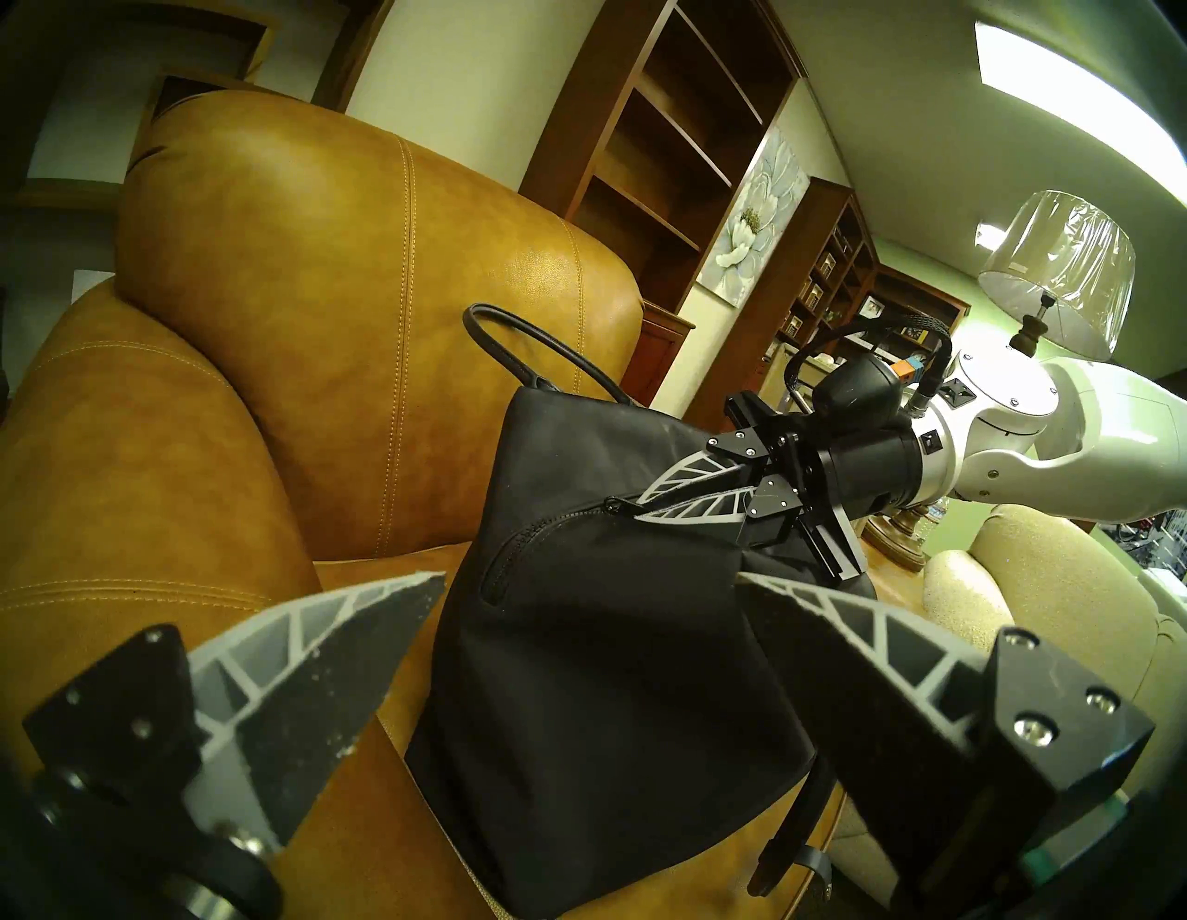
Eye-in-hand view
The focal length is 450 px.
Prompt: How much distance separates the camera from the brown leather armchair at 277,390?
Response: It's 0.414m away.

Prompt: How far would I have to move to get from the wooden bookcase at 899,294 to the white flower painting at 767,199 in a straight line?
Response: About 2.158m.

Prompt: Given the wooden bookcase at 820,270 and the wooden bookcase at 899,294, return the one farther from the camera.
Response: The wooden bookcase at 899,294 sits farther back.

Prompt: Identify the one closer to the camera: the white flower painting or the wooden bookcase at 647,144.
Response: The wooden bookcase.

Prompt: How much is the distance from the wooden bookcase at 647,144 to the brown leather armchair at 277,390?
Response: approx 1.963m

